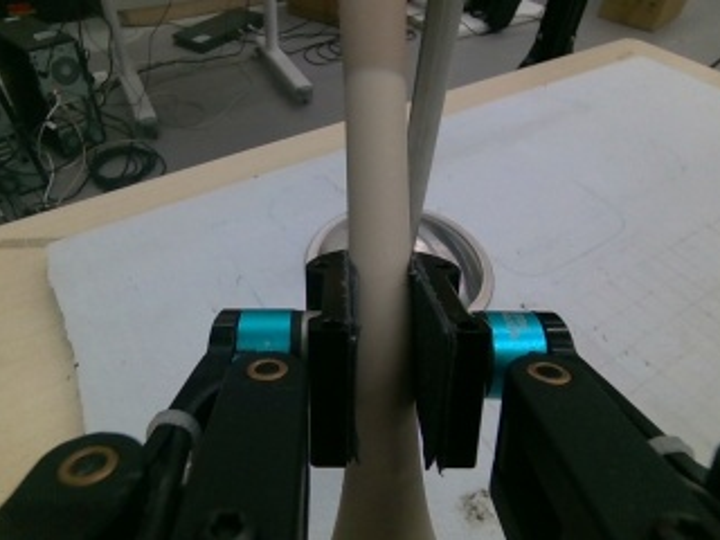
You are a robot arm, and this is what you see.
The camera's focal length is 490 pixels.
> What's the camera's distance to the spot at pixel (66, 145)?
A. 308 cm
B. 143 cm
B
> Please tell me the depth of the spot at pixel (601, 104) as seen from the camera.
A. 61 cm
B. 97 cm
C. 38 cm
A
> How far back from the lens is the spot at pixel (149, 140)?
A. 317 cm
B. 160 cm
B
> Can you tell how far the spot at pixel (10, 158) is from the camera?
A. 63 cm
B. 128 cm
B
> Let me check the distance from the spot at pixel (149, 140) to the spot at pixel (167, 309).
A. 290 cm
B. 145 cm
B
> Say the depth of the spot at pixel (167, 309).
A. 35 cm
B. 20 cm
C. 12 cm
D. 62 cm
A
